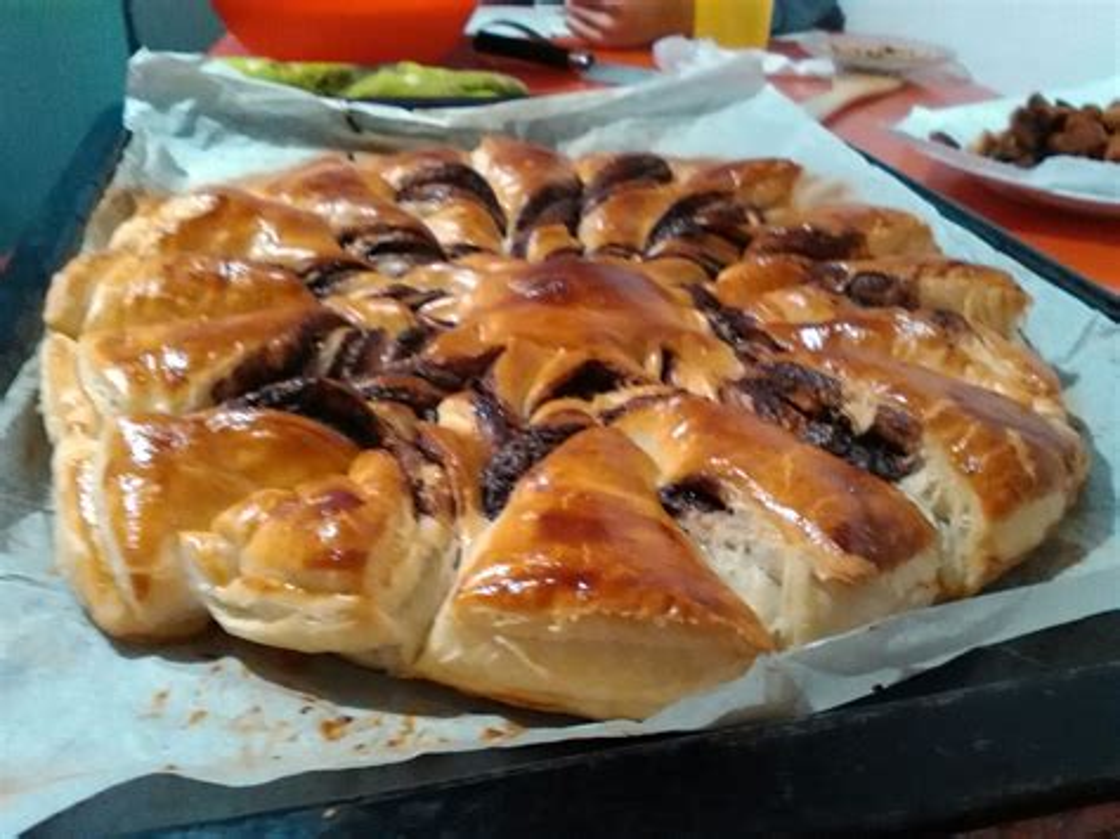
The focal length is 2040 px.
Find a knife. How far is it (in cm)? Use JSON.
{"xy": [561, 57], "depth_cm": 182.1}
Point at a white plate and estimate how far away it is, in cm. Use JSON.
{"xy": [880, 55], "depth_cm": 183.8}
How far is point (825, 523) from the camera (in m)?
1.031
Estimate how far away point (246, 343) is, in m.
1.123
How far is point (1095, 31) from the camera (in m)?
2.122
